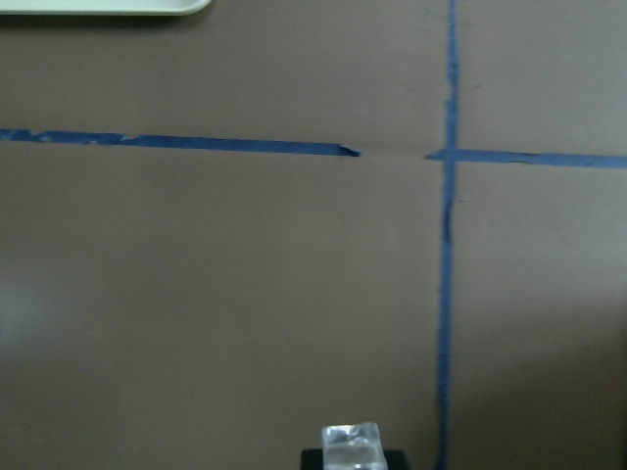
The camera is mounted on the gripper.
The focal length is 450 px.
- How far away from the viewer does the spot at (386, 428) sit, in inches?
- It's about 14.7 in away.
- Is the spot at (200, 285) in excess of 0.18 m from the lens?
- yep
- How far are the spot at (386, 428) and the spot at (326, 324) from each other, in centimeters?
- The distance is about 9.9 cm.
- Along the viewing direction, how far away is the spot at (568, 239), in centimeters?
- I'd say 37.2 cm.
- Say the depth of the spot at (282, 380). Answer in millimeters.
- It's 375 mm away.
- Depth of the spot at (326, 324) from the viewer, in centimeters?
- Roughly 37.4 cm.
